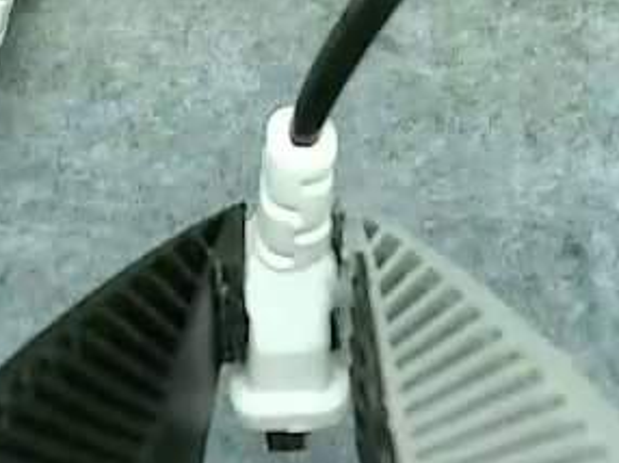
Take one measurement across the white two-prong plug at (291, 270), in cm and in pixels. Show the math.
True span ≈ 1.2 cm
Edge pixels: (245, 270), (338, 270)
Apparent span = 338 - 245 = 93 px
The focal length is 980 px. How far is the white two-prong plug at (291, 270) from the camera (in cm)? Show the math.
Distance from the camera = focal length × true span / apparent span = 980 × 1.2 / 93 = 12.6 cm
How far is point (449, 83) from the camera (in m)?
0.198
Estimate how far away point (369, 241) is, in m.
0.125
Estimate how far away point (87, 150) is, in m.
0.196
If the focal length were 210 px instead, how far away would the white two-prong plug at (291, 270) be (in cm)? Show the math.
Distance from the camera = focal length × true span / apparent span = 210 × 1.2 / 93 = 2.7 cm
